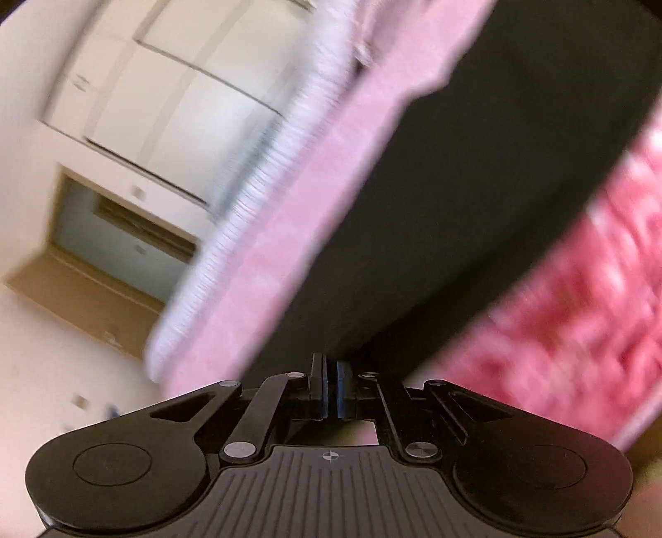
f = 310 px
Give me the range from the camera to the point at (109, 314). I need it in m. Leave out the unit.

2.00

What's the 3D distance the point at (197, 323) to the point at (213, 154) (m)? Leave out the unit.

1.54

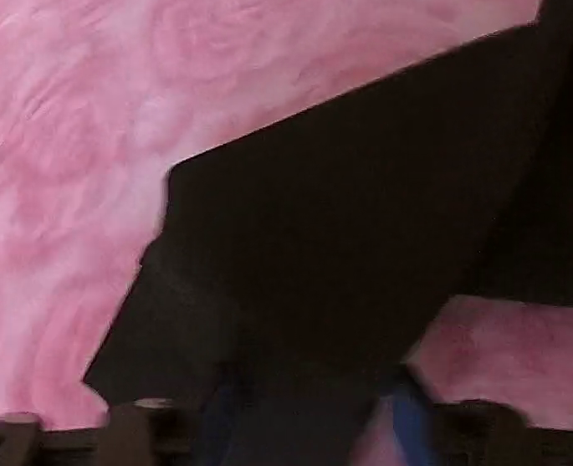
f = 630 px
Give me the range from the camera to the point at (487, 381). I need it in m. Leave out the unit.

0.16

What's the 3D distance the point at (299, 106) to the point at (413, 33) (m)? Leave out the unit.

0.05

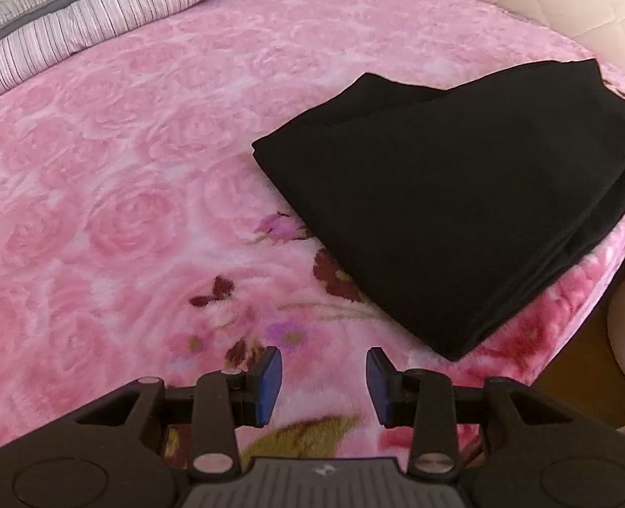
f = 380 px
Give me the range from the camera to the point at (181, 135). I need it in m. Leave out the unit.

0.36

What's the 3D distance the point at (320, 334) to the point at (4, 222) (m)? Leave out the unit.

0.34

